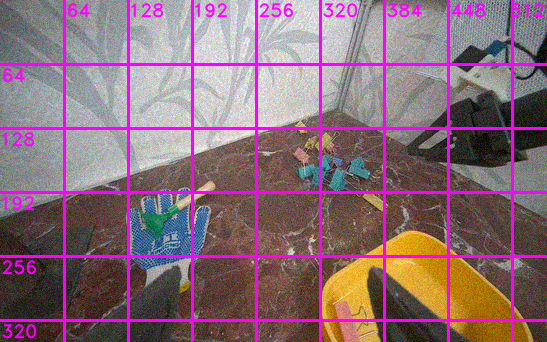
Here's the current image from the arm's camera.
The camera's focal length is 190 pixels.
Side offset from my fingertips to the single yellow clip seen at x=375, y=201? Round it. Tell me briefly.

Just about 0.24 m to the right.

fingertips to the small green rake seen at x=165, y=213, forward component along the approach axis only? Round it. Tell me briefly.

About 0.25 m along the axis.

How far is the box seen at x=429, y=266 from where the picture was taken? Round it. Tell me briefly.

0.33 m or so.

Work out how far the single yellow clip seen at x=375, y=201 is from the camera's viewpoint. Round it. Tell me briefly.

I'd estimate 0.45 m.

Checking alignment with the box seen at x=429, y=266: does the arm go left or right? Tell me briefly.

Pretty sure it's right.

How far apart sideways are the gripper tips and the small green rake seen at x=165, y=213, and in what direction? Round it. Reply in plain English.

Roughly 0.22 m to the left for the small green rake seen at x=165, y=213.

